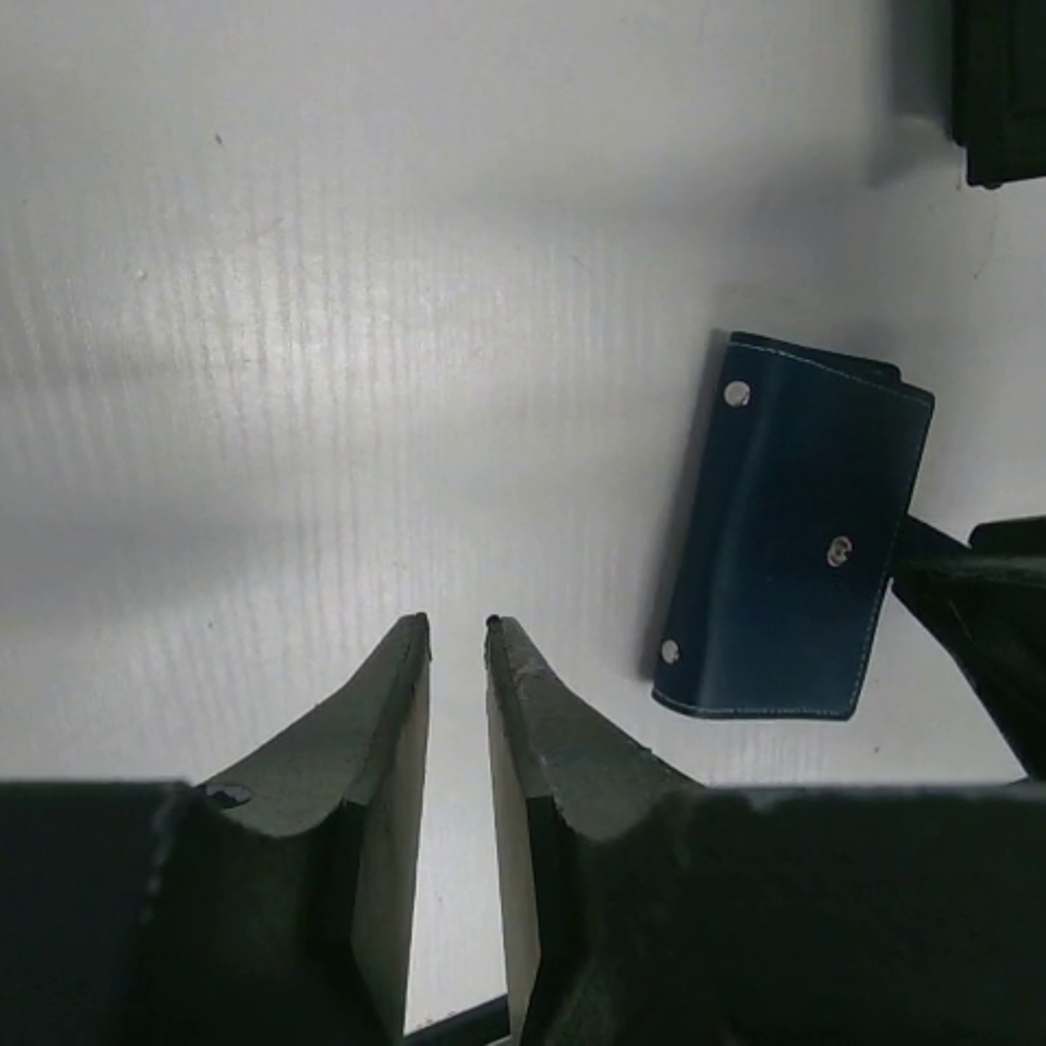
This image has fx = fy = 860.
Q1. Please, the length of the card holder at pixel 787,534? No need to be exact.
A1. 10cm

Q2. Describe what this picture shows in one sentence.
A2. A dark blue wallet-like case with metal snaps lies on a pale surface, with the gripper's two pointed jaws in the foreground and other dark objects along the right edge.

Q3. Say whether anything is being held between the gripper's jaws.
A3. No, there is nothing held between the jaws.

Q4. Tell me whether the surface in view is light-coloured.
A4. Yes, the surface is a pale whitish grey.

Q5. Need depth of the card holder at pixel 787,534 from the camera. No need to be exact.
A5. 24cm

